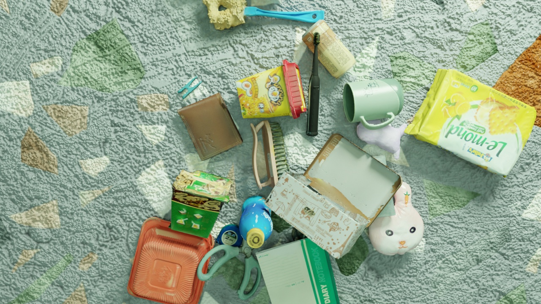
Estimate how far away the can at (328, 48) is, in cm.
80.5
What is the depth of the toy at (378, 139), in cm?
83.6
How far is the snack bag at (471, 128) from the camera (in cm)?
82.5
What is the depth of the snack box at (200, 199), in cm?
81.1
